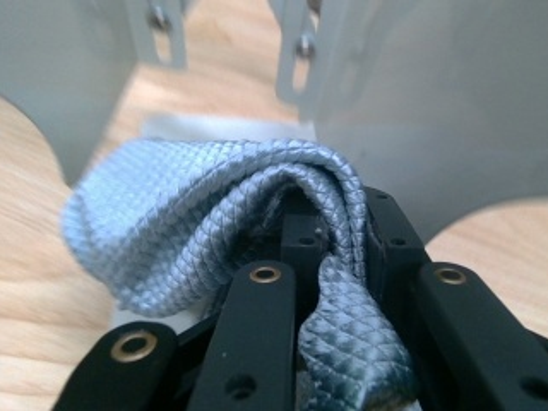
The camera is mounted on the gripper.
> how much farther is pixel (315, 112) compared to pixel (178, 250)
around 9.4 cm
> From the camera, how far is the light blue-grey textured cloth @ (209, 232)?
around 9.4 cm
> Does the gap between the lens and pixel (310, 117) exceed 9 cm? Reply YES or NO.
YES
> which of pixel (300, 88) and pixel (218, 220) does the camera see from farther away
pixel (300, 88)
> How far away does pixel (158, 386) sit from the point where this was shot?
around 5.5 cm
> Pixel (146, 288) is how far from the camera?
around 9.9 cm
